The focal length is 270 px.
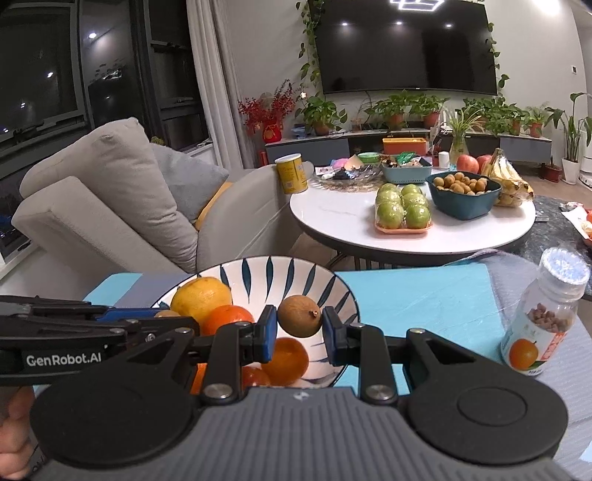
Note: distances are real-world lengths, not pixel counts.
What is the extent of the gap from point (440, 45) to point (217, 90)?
1.972m

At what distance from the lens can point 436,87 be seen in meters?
1.893

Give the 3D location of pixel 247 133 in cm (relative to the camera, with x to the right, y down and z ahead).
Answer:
(-45.5, -99.7, 228.8)

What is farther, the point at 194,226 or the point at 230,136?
the point at 230,136

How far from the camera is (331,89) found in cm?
208.4

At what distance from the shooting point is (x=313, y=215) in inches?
28.51

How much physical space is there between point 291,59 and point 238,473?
2572mm

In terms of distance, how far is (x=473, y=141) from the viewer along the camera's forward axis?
188.5 centimetres

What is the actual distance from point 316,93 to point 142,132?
80.76 inches

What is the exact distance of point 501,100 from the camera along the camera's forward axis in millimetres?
1766

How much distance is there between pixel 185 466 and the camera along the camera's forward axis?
31 mm

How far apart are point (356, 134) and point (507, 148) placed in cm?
142.4

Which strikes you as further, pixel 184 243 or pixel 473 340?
pixel 184 243

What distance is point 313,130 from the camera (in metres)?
2.208

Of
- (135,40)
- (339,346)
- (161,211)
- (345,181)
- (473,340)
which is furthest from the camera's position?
(135,40)

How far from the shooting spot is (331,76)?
2027 mm

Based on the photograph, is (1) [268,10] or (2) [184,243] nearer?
(2) [184,243]

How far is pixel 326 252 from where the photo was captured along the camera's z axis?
137.9 cm

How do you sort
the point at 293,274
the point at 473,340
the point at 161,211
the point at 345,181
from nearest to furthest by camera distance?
the point at 473,340 → the point at 293,274 → the point at 161,211 → the point at 345,181

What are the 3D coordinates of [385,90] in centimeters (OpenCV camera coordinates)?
(75.2, -134.4, 203.0)

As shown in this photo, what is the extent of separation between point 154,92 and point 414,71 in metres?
2.054

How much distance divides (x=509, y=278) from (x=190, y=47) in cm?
251.4

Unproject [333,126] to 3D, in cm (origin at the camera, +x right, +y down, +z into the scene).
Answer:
(29.2, -99.8, 214.5)
